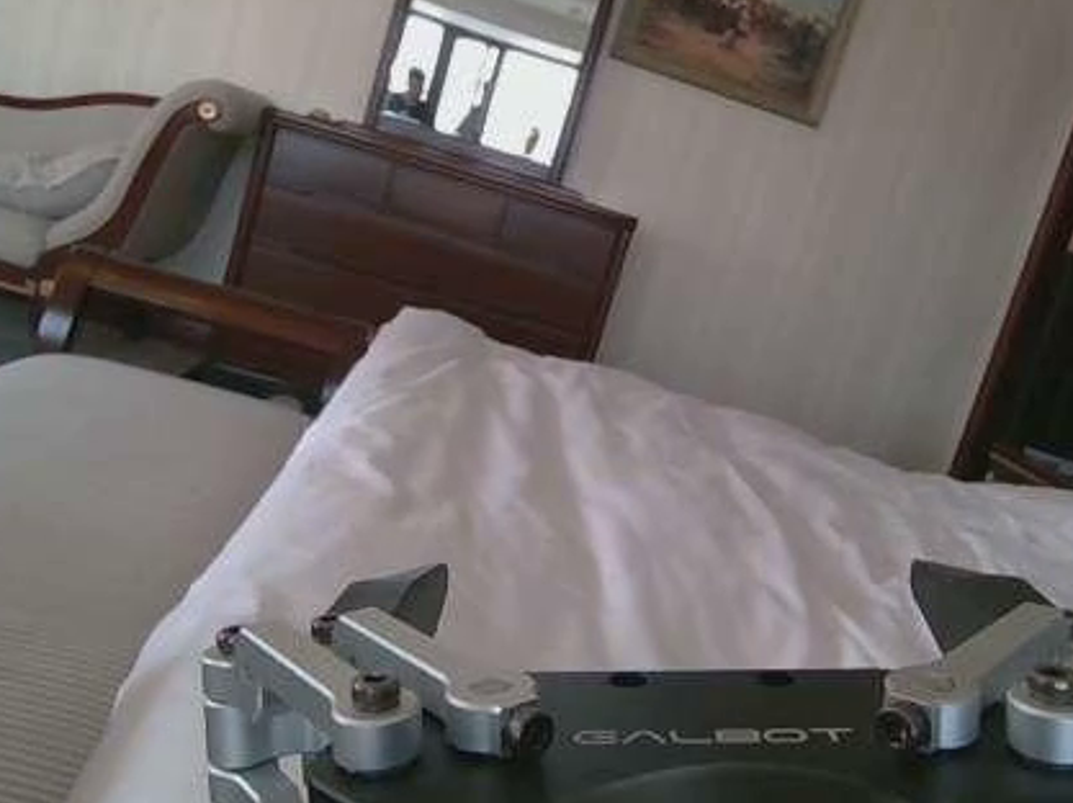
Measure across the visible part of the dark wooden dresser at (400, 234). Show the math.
Actual size ≈ 112.3 cm
Edge pixels: (245, 196), (614, 288)
Size in pixels = sqrt((614 - 245)^2 + (288 - 196)^2) = 380 px
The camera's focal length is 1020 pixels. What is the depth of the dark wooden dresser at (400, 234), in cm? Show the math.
Distance = focal length * actual size / size in pixels = 1020 * 112.3 / 380 = 301.4 cm
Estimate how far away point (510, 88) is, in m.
3.448
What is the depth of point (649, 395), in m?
1.595
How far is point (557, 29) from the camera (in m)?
3.432
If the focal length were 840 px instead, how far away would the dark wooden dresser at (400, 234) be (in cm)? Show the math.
Distance = focal length * actual size / size in pixels = 840 * 112.3 / 380 = 248.2 cm
